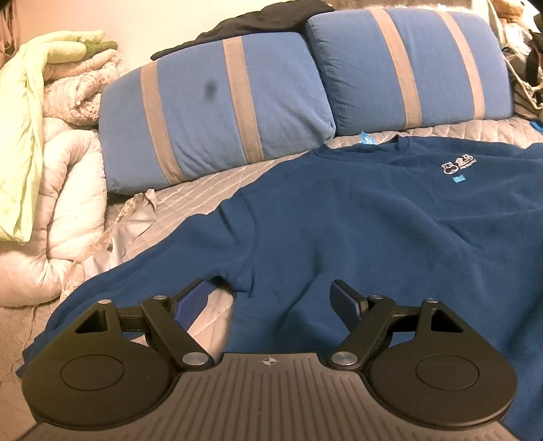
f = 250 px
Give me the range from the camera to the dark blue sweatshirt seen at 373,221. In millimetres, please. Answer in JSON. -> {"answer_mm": 289}
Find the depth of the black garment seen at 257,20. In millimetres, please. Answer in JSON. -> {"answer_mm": 490}
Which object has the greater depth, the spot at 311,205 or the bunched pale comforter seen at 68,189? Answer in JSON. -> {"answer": "bunched pale comforter seen at 68,189"}
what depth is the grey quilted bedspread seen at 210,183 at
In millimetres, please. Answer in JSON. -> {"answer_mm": 569}
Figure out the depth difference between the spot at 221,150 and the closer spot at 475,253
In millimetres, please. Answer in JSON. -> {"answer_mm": 355}
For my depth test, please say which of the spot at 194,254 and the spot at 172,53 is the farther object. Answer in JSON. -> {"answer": "spot at 172,53"}
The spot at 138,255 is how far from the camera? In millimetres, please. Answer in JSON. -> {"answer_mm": 387}
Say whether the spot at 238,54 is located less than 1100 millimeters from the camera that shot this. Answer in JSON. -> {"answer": true}
